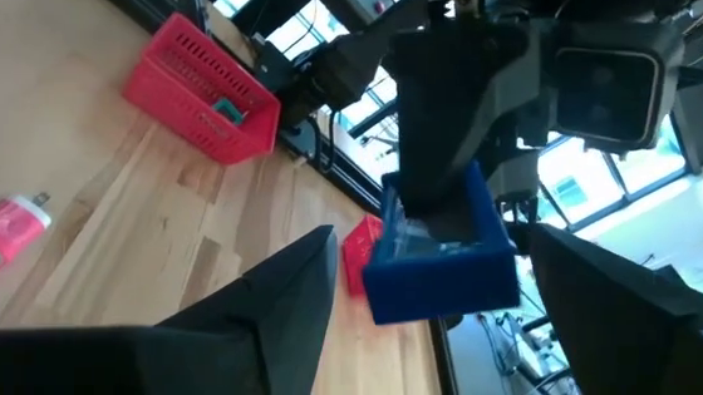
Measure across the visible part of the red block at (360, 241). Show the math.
True size: about 10.1 cm
Edge pixels: (347, 288), (368, 215)
Size in pixels = sqrt((368 - 347)^2 + (288 - 215)^2) = 76 px
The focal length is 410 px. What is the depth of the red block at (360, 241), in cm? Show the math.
Depth = focal length * true size / size in pixels = 410 * 10.1 / 76 = 54.5 cm
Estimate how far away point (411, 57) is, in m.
0.165
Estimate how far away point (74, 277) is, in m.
0.272
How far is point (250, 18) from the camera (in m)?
0.797
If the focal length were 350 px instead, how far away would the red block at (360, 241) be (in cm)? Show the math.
Depth = focal length * true size / size in pixels = 350 * 10.1 / 76 = 46.5 cm
